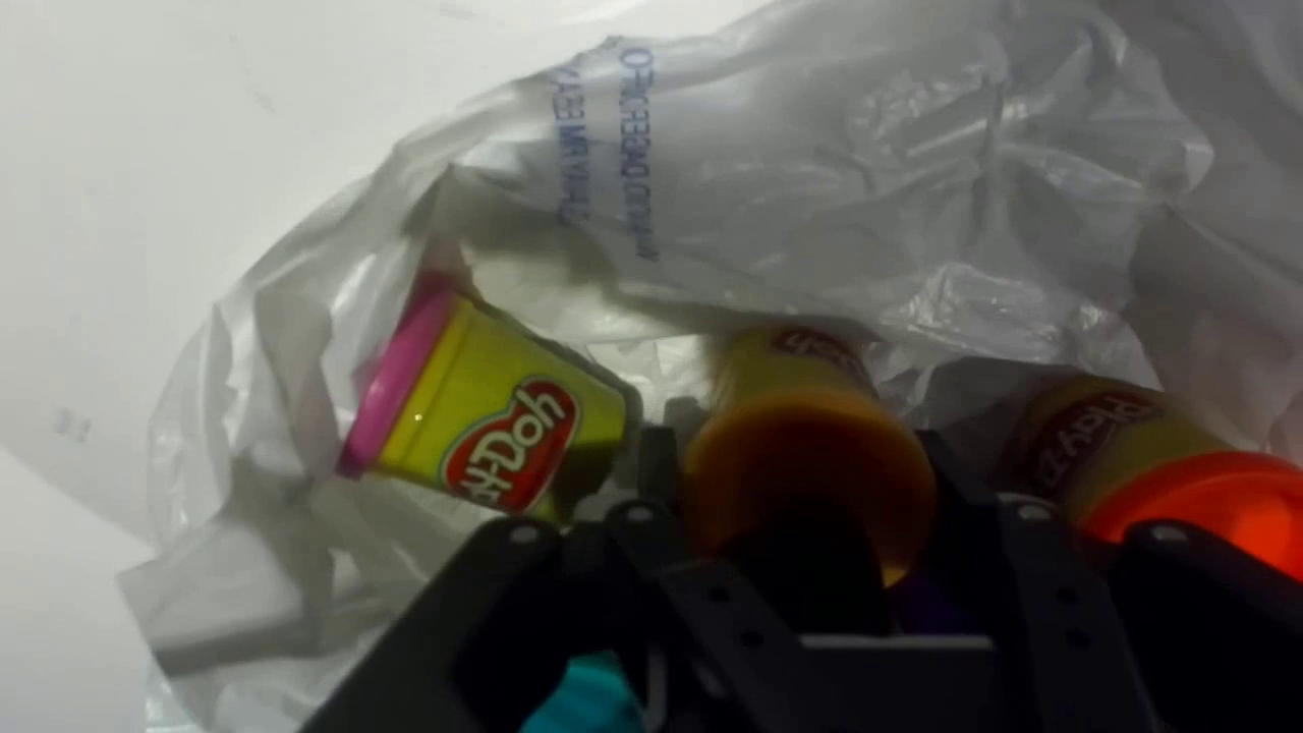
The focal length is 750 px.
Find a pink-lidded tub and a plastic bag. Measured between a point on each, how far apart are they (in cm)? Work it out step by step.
Pink-lidded tub: at (484, 412), depth ~ 15.7 cm
Plastic bag: at (784, 173), depth ~ 14.7 cm
Offset in the image plane ~ 7.8 cm
Depth offset = 15.7 - 14.7 = 1.0 cm
Straight-line distance = sqrt(offset in the image plane**2 + depth offset**2) = sqrt(7.8**2 + 1.0**2) = 7.9 cm
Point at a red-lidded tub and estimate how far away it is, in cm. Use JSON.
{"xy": [1140, 462], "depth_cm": 15.4}
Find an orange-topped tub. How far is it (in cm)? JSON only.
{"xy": [794, 412], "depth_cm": 13.9}
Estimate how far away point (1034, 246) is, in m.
0.159
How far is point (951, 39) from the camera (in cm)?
13.9
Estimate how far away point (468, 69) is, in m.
0.165
